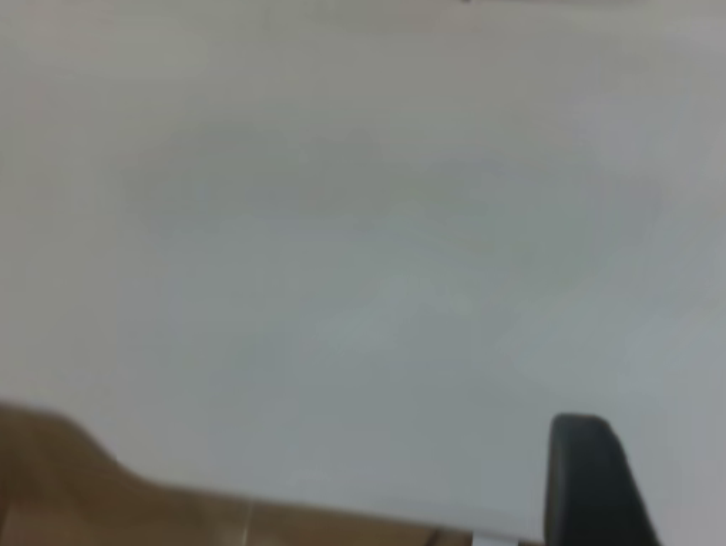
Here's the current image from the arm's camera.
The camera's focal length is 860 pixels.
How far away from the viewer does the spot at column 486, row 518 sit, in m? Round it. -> Close to 0.40 meters.
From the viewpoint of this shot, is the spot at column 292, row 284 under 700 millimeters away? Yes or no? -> Yes
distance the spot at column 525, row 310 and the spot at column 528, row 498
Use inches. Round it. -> They're about 4 inches apart.
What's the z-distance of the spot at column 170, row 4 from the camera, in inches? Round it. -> Somewhere near 19 inches.
